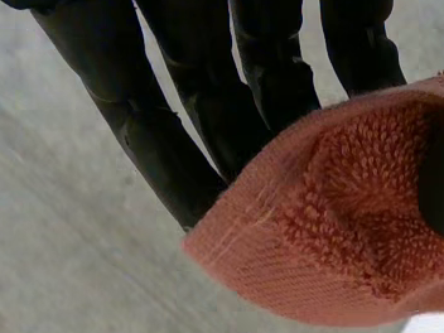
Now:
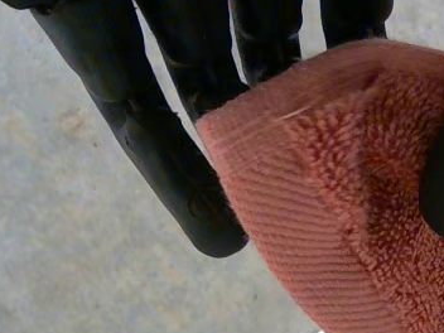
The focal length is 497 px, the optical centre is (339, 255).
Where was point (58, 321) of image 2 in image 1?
out of view
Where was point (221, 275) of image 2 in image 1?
out of view
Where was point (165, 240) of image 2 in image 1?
out of view
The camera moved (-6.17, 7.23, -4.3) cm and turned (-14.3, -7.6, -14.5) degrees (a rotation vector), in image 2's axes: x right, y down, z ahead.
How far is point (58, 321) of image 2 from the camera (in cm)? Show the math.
Same point in image 1: out of view, so can't triangulate
Depth by eye ≈ 60.4 cm
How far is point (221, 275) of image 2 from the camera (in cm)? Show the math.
Same point in image 1: out of view, so can't triangulate
Depth by eye ≈ 66.5 cm
